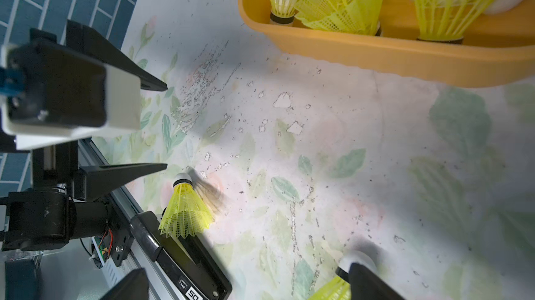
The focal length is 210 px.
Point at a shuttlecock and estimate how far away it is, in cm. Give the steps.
Location: (187, 218)
Edges: (169, 202), (212, 216)
Apparent span = √((212 − 169)² + (216 − 202)²) = 45 px
Actual span ≈ 5.7 cm
Depth = focal length × actual span ÷ apparent span = 210 × 5.7 ÷ 45 = 26.6 cm
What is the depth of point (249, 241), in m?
0.243
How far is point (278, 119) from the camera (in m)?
0.242
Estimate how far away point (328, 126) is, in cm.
20.9
